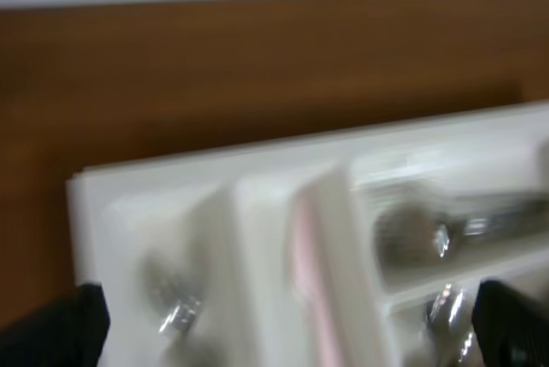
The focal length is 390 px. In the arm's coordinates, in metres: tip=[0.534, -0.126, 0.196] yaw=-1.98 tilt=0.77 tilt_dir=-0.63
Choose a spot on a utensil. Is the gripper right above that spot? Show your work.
Utensil: at (420, 234)
Going straight down, the gripper lands at: (234, 287)
Gap right in the picture ~ 0.150 m
Gap up in the picture ~ 0.043 m
Picture right, in the arm's axes = (cos(yaw), sin(yaw)) = (cos(-1.98), sin(-1.98)) = (-0.398, -0.917)
Picture up, in the arm's axes = (-sin(yaw), cos(yaw)) = (0.917, -0.398)
Move = gap right * picture right + gap up * picture up = 0.150 * (-0.398, -0.917) + 0.043 * (0.917, -0.398) = (-0.020, -0.155) m
New position = tip + move = (0.534, -0.126) + (-0.020, -0.155) = (0.514, -0.281) m
Length of the move = sqrt((-0.020)**2 + (-0.155)**2) = 0.156 m
Lined up (within 0.02 m)? 0.156 >= 0.02, so no
